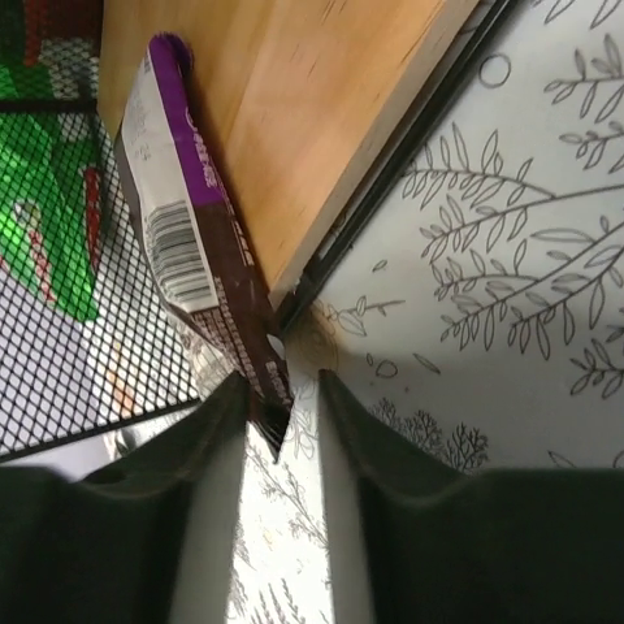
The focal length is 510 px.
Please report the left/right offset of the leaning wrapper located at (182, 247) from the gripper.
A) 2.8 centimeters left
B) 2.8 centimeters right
A)
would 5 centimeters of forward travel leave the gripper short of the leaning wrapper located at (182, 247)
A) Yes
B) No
B)
